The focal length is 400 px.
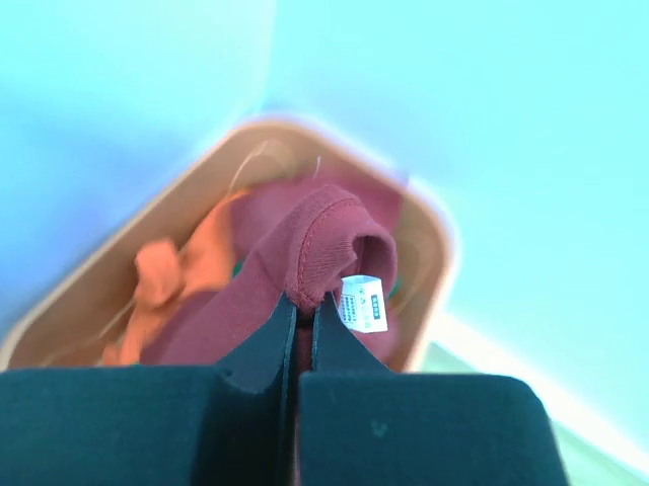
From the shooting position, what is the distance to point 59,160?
0.255 m

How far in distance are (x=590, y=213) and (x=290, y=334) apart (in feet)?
1.163

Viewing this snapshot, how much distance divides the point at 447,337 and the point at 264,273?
459 millimetres

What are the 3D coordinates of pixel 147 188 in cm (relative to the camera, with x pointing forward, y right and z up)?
(36.5, -16.6, 5.5)

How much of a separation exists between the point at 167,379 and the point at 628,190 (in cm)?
39.0

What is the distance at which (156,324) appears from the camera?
37.0 cm

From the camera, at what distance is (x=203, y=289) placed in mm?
378

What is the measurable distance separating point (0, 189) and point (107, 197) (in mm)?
92

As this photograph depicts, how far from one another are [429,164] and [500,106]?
9.4cm

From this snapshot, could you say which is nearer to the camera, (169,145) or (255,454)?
(255,454)

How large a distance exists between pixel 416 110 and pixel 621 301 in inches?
11.16

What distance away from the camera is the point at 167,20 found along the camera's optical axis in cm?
26.9

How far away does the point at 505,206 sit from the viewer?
393 millimetres

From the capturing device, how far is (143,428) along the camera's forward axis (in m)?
0.030

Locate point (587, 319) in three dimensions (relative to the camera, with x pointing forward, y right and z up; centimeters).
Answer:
(43.8, 29.0, -8.0)

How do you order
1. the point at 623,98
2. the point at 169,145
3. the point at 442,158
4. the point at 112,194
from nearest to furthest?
the point at 623,98
the point at 112,194
the point at 169,145
the point at 442,158

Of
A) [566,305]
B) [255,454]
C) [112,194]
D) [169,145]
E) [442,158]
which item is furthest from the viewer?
[566,305]

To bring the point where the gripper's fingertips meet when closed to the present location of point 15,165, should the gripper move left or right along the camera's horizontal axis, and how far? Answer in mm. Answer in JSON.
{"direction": "left", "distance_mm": 176}

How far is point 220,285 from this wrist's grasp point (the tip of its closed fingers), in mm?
258

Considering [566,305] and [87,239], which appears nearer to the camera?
[87,239]

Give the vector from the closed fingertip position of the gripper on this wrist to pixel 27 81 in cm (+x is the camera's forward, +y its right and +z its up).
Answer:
(5.8, -15.1, 10.6)

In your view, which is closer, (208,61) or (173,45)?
(173,45)

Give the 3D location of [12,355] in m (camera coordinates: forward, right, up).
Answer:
(0.275, -0.220, -0.076)

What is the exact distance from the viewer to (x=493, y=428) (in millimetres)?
30

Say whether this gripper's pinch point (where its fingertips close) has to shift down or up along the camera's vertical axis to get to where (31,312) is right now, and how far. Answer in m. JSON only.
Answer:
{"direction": "down", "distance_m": 0.029}

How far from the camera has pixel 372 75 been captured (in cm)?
36.9

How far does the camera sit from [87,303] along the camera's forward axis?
1.095 feet
